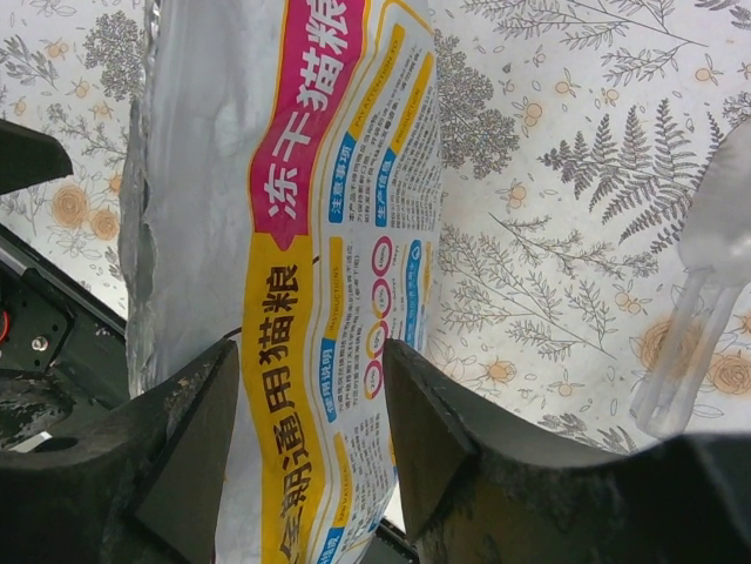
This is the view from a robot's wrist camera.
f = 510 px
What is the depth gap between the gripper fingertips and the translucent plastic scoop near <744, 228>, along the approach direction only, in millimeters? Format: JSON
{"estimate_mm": 167}
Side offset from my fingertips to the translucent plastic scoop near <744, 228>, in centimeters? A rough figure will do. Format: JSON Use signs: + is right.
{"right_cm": 29}
